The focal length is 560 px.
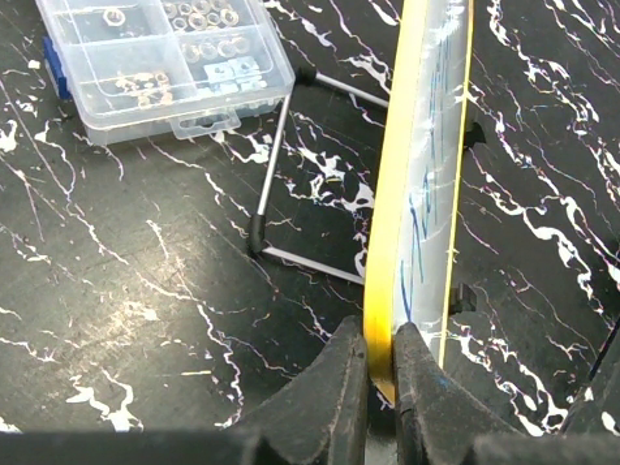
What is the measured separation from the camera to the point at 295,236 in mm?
398

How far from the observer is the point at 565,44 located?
1.842ft

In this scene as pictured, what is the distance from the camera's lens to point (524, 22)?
550 millimetres

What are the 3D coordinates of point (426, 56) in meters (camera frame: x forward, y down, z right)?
(0.165, -0.052, 0.035)

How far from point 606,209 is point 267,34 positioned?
1.163ft

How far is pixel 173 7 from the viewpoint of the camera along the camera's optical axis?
367mm

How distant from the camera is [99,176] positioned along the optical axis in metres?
0.369

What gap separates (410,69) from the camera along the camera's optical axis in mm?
154

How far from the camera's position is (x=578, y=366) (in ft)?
1.454

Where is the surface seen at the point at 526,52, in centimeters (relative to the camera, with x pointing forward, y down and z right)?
(53.7, -17.7, 21.3)

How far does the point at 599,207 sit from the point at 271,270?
330mm

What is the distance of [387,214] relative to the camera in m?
0.132

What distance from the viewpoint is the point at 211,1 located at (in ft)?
1.233

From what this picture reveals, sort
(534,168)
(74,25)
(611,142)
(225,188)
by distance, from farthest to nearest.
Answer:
(611,142), (534,168), (225,188), (74,25)

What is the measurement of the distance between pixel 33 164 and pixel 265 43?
0.158m

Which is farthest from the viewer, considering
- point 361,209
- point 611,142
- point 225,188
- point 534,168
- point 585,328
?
point 611,142

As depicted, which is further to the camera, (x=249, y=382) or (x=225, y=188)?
(x=225, y=188)

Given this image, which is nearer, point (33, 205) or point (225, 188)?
point (33, 205)

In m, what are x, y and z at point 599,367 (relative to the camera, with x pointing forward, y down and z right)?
(0.451, 0.117, 0.250)

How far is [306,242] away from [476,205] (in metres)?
0.155

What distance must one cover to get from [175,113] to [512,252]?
285 mm

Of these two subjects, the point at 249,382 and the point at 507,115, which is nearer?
the point at 249,382

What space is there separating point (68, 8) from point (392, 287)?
0.968 ft
